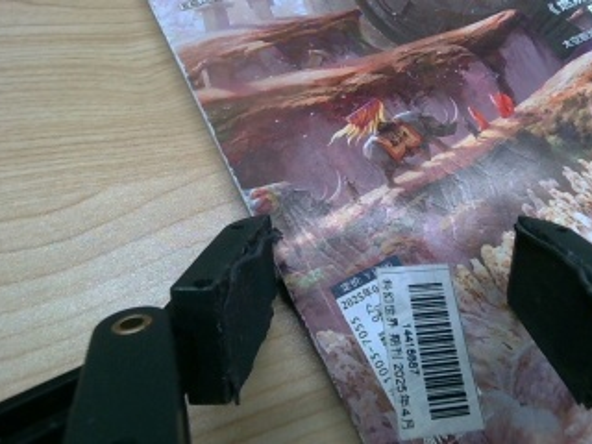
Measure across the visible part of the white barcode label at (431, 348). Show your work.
Real size: about 1.9 cm
Endpoints: (389, 357), (463, 342)
Size in pixels = sqrt((463 - 389)^2 + (357 - 342)^2) = 76 px
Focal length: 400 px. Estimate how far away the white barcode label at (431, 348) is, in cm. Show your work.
Distance from the camera = focal length * real size / size in pixels = 400 * 1.9 / 76 = 10.0 cm
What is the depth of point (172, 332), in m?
0.065
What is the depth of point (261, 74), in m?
0.137
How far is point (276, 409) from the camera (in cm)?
9.4
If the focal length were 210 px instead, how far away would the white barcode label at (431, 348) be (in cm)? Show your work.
Distance from the camera = focal length * real size / size in pixels = 210 * 1.9 / 76 = 5.2 cm
